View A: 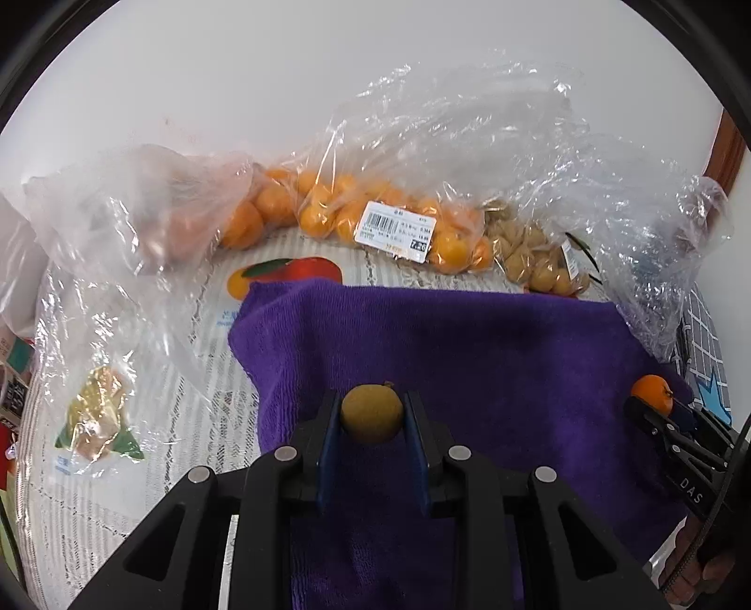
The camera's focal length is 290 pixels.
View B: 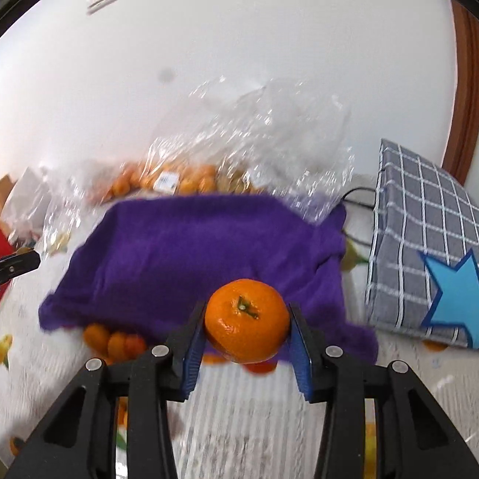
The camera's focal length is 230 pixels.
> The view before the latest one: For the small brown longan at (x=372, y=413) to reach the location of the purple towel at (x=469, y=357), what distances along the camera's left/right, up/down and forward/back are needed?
Right: 0.062 m, up: 0.012 m and forward: 0.072 m
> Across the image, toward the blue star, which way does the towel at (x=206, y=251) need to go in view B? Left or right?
Right
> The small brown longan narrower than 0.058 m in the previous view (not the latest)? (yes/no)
Yes
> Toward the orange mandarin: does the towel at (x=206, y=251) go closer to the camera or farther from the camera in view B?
Closer
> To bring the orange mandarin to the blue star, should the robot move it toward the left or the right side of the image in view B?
Right
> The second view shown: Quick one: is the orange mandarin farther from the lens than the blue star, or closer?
Closer
